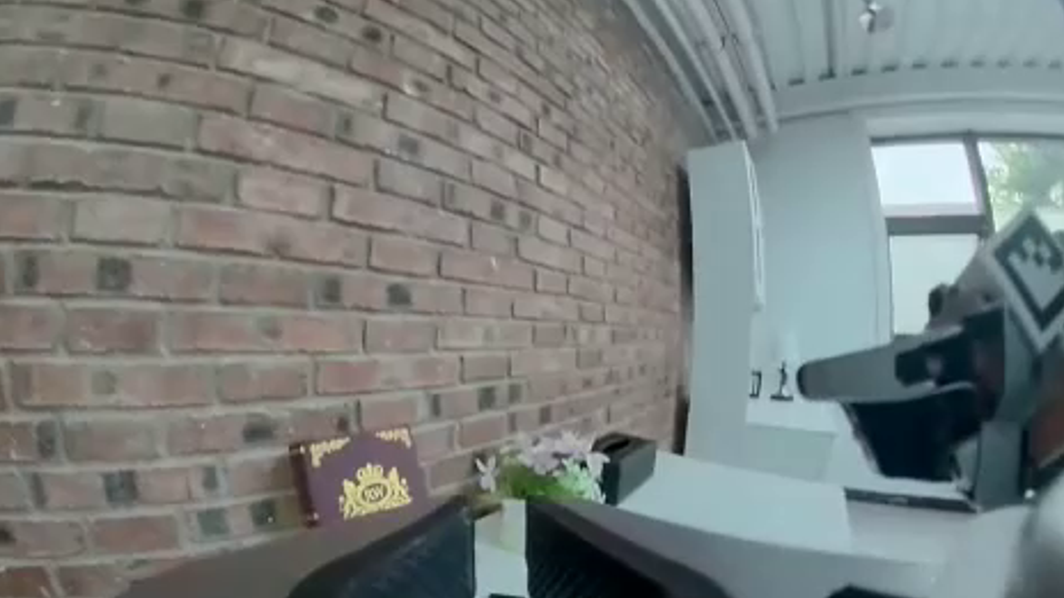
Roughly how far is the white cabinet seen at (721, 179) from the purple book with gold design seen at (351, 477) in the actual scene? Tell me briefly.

About 162.4 cm apart.

